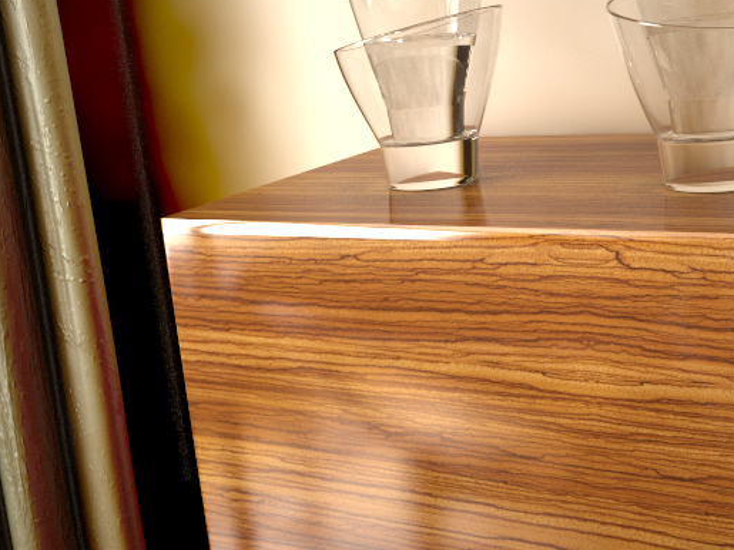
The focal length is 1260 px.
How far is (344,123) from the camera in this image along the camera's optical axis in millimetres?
1537

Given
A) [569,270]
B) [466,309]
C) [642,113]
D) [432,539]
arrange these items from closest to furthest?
[569,270] < [466,309] < [432,539] < [642,113]

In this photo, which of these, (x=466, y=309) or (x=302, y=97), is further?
(x=302, y=97)

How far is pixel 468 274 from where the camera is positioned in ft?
3.16

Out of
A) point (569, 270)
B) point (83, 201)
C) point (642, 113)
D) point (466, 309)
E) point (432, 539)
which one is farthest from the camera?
point (83, 201)

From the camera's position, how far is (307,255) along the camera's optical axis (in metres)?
1.05

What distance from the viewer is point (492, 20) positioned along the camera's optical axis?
108 centimetres

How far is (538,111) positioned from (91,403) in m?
0.65

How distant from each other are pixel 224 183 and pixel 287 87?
6.9 inches

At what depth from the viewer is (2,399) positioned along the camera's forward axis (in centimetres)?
154

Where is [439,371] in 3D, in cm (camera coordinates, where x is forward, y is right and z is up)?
(100, 6, -8)

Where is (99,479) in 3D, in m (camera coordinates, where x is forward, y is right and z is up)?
(1.58, -0.33, -0.25)

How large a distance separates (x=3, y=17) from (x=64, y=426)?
0.52 m

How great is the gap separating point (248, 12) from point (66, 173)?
1.00ft

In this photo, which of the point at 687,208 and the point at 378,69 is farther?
the point at 378,69

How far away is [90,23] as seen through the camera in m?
1.70

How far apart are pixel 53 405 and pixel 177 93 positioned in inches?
17.3

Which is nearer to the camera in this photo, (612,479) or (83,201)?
(612,479)

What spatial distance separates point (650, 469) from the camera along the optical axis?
3.01ft

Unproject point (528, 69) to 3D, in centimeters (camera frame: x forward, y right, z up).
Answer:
(138, 18, 23)

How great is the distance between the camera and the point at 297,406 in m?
1.10

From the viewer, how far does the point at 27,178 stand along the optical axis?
1.57 meters

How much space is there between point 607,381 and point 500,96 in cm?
56
